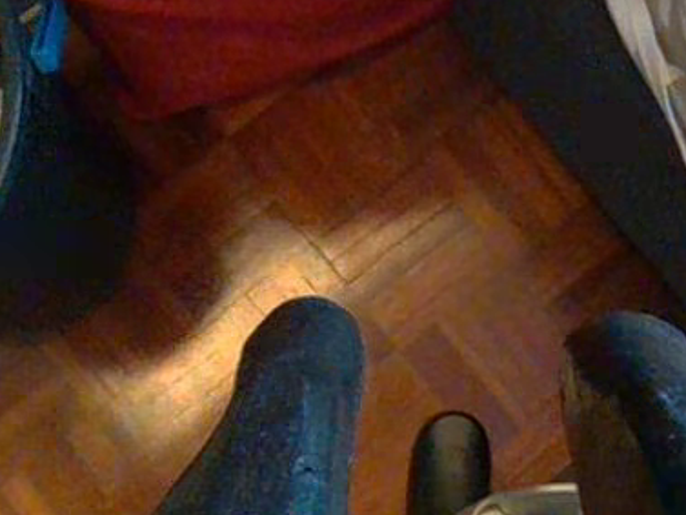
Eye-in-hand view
- Verify: the surface at 184,514 has smaller depth from the camera than the surface at 221,293.
- Yes.
- Looking at this photo, what's the depth of the surface at 248,141? Tell me briefly.
- The surface at 248,141 sits about 69.1 cm away.
- What's the distance between the surface at 443,275 and the surface at 603,253? Tell me briefly.
- Somewhere around 14.6 cm.
